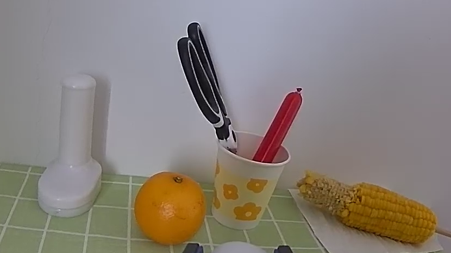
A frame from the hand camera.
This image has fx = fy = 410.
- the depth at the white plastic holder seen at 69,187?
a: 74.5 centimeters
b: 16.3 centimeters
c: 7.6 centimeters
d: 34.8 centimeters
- d: 34.8 centimeters
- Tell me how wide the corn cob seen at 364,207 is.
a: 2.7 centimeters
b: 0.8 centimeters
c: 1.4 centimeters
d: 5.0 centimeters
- d: 5.0 centimeters
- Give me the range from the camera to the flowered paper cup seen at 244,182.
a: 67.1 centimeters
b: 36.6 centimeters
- b: 36.6 centimeters
